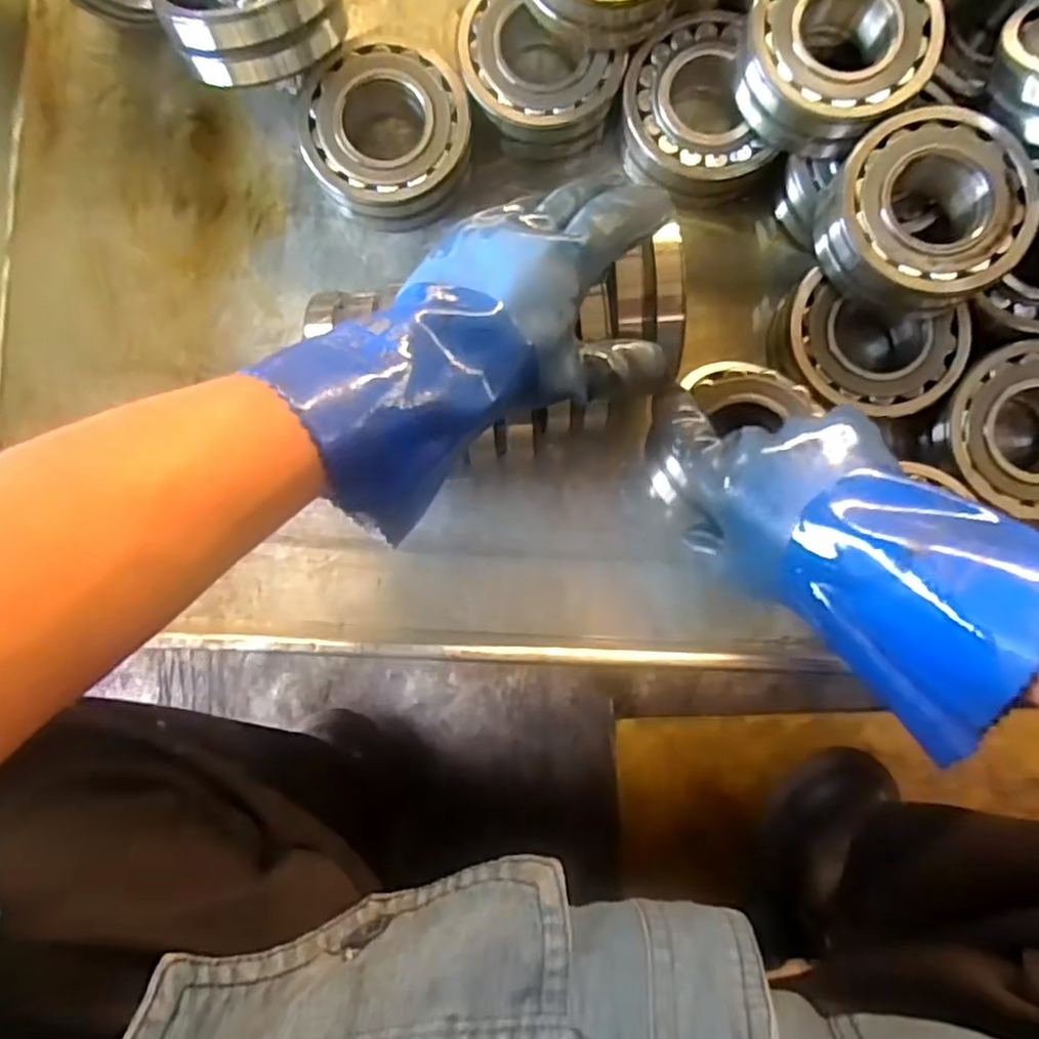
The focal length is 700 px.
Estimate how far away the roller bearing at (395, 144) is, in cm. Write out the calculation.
Opposite edges: (386, 38), (388, 227)
True span ≈ 13.2 cm
Apparent span = √((388 - 386)² + (227 - 38)²) = 189 px
Depth = focal length × true span / apparent span = 700 × 13.2 / 189 = 48.9 cm
